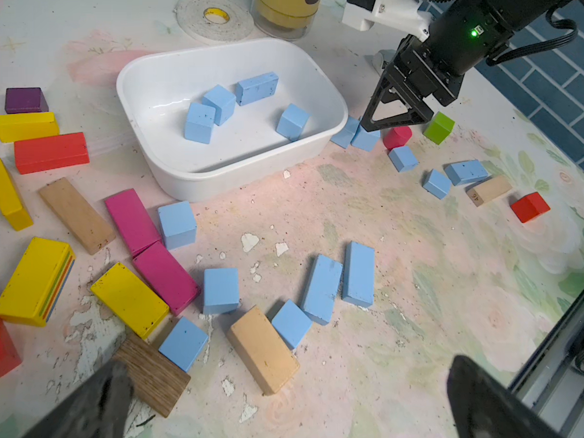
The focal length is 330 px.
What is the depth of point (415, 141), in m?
0.506
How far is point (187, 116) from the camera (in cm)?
36.6
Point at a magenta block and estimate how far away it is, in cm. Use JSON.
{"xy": [124, 205], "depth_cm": 31.3}
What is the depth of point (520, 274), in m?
0.425
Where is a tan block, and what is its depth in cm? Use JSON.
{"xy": [260, 346], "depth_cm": 26.6}
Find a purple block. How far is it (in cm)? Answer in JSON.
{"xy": [24, 98], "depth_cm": 32.9}
